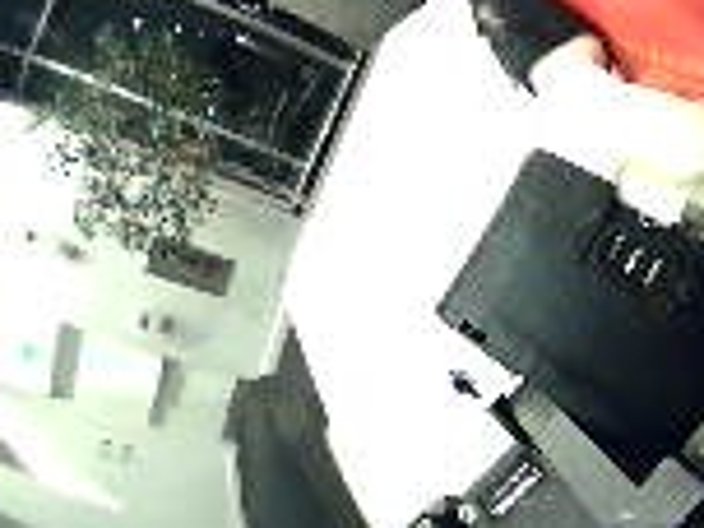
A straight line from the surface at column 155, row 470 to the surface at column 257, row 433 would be 3 ft long.
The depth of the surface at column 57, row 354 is 9 ft.
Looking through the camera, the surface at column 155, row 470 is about 9 ft away.
